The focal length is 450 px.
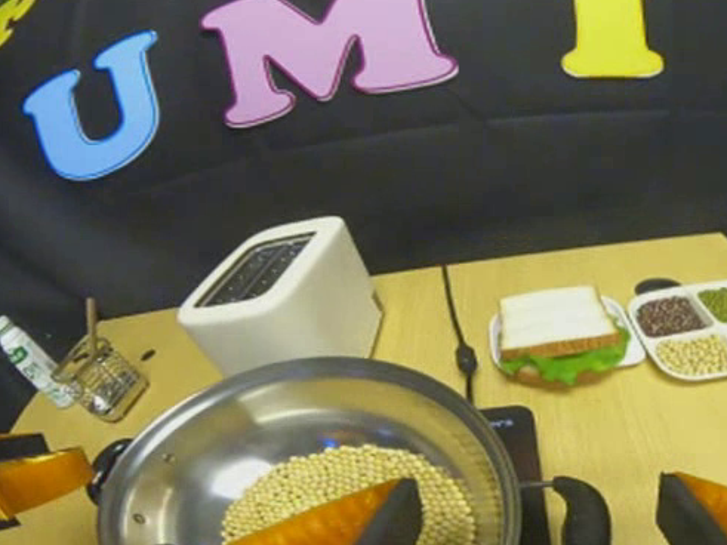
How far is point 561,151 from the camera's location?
58.3 centimetres

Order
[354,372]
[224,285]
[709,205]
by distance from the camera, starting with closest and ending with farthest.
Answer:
1. [354,372]
2. [224,285]
3. [709,205]

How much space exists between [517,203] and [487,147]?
0.371ft

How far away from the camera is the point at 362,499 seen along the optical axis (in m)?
0.128

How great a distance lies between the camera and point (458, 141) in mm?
606

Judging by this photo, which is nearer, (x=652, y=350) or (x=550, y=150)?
(x=652, y=350)

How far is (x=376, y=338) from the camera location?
0.502 metres

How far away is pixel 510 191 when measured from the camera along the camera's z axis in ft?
2.086

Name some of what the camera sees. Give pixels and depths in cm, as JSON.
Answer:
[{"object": "sandwich", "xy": [557, 329], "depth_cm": 34.1}, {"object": "pot", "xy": [277, 425], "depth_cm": 30.4}]

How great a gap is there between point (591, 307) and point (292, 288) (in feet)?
0.839

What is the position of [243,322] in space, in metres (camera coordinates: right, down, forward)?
(-0.098, 0.039, 0.344)

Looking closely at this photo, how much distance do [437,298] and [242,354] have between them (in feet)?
0.878

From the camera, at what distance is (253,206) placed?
0.726m

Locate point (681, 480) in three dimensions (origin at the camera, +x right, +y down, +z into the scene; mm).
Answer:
(93, 73, 97)

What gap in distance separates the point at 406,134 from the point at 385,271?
0.261 metres

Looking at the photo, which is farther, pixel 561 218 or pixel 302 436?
pixel 561 218

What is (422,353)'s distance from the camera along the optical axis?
1.466 ft

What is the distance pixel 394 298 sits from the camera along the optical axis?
57.9 cm
